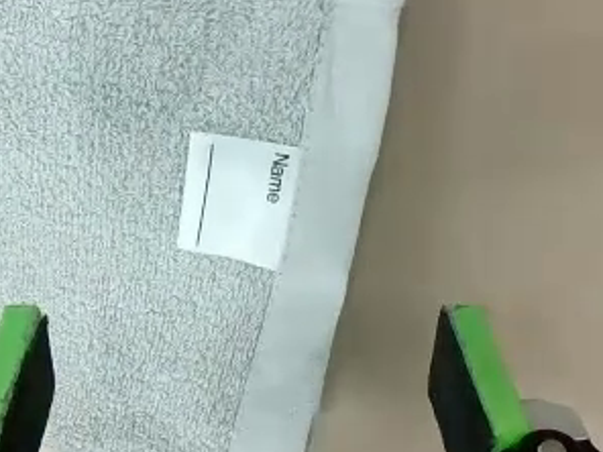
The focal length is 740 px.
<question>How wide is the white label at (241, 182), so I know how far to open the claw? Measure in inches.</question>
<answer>1.1</answer>
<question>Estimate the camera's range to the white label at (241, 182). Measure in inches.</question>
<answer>7.1</answer>
